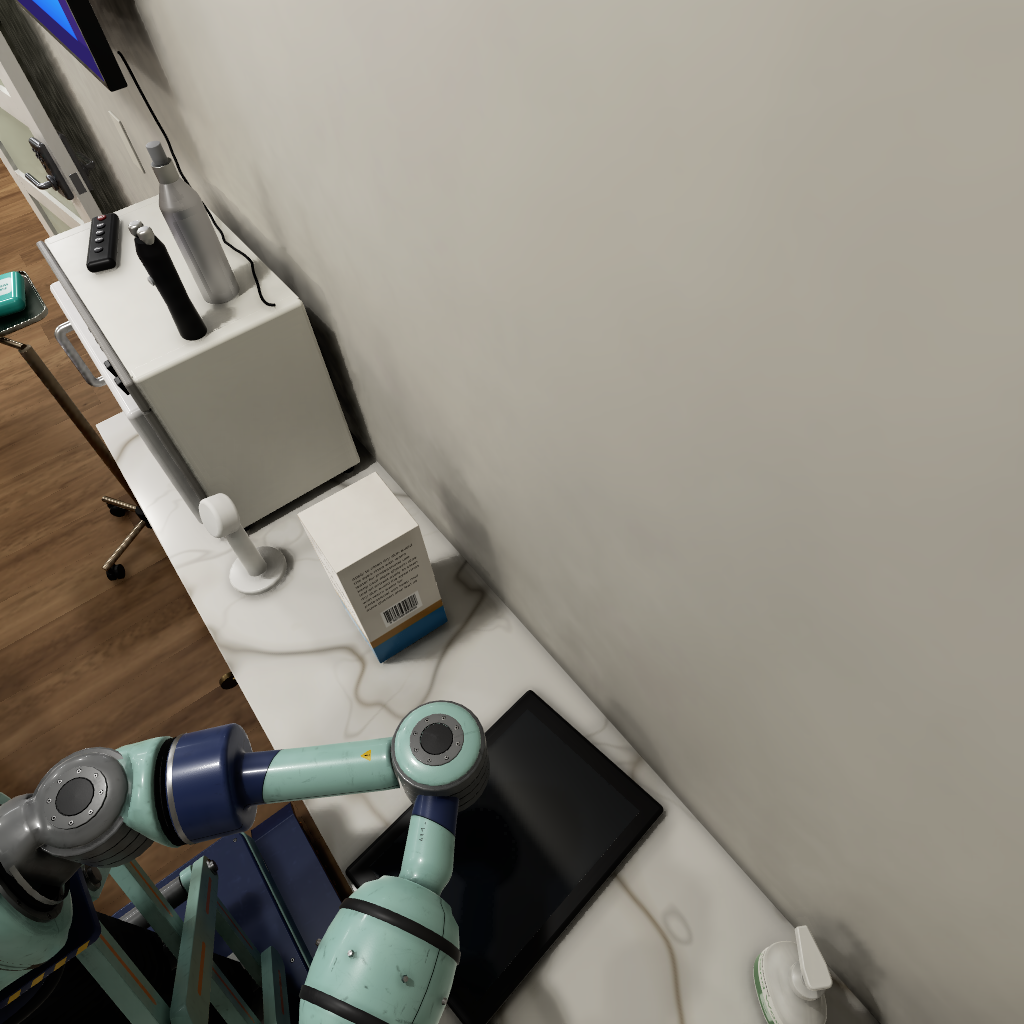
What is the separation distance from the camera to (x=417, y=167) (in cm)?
60.3

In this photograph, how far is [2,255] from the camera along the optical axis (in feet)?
12.05

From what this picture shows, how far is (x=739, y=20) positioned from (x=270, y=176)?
31.15 inches

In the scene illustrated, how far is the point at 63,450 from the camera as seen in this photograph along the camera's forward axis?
2746 mm

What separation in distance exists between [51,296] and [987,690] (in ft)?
13.09

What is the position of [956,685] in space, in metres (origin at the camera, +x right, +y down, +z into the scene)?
(0.244, 0.095, 0.405)

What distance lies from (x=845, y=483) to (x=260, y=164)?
86.9cm

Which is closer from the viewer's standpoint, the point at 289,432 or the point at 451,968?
the point at 451,968

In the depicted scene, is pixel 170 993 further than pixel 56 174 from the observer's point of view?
No

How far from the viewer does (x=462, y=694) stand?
3.337ft

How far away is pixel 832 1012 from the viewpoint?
763 millimetres

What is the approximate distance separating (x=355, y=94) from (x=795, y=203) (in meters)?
0.45

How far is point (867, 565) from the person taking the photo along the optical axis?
1.353ft

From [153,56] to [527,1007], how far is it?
54.11 inches

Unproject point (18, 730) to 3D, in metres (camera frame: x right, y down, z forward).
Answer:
(-1.372, 0.607, 2.050)

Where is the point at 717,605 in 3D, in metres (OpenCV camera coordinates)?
(0.161, 0.073, 0.577)

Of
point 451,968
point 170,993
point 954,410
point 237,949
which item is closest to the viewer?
point 954,410

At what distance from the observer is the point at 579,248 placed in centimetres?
47.8

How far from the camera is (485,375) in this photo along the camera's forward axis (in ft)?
2.34

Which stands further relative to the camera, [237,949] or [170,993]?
[237,949]

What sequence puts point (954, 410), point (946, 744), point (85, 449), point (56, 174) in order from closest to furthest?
point (954, 410), point (946, 744), point (56, 174), point (85, 449)

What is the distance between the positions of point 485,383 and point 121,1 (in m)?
0.92

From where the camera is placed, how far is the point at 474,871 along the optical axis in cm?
86.2
